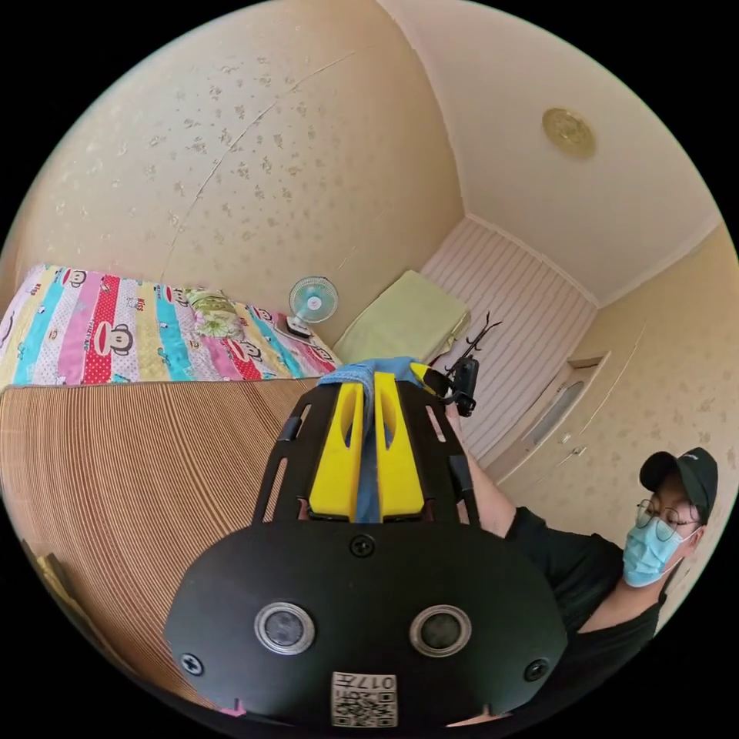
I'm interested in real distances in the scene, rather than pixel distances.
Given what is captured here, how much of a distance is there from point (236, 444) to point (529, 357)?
2835 mm

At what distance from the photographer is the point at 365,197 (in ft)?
4.38

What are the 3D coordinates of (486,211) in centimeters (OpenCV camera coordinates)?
(141.4, -204.1, 200.8)

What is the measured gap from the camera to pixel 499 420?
2.38 m

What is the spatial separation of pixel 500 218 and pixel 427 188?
1069mm

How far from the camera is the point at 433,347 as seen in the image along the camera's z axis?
2175mm

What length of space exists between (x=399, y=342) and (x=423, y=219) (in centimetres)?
139.1

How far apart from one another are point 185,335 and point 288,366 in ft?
1.76

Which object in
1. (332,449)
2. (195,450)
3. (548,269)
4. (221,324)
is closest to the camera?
(332,449)

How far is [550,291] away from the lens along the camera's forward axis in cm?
201.1

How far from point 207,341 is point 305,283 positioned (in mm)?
759

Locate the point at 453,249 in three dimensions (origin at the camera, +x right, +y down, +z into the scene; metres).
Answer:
(1.078, -1.675, 2.465)

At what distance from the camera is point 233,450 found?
52.9 centimetres

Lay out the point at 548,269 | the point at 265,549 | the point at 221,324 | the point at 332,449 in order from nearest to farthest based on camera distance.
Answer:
the point at 265,549 < the point at 332,449 < the point at 221,324 < the point at 548,269

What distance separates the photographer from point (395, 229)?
5.916 feet

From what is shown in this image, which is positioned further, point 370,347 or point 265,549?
point 370,347

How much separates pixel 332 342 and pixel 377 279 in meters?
0.84

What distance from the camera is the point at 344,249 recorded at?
1602mm

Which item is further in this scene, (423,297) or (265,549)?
(423,297)

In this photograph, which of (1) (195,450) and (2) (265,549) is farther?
(1) (195,450)

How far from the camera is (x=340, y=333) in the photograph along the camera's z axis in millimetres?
2396

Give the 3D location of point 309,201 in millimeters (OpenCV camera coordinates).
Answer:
(-399, -1124, 1098)

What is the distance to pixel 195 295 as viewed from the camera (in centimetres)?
88.8
